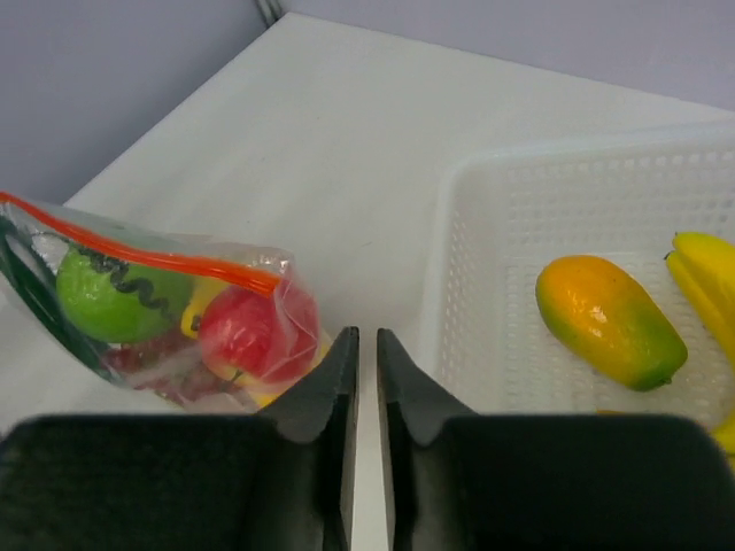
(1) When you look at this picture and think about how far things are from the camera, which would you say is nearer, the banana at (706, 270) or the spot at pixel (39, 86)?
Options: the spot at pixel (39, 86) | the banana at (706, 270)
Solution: the banana at (706, 270)
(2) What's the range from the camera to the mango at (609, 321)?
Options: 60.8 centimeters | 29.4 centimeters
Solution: 29.4 centimeters
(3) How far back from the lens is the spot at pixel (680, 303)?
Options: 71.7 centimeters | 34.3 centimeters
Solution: 34.3 centimeters
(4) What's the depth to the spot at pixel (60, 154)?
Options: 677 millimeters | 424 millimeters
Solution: 677 millimeters
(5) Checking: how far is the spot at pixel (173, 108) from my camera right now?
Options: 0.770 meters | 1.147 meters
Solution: 0.770 meters
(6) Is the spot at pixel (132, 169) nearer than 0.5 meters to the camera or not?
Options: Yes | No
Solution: No
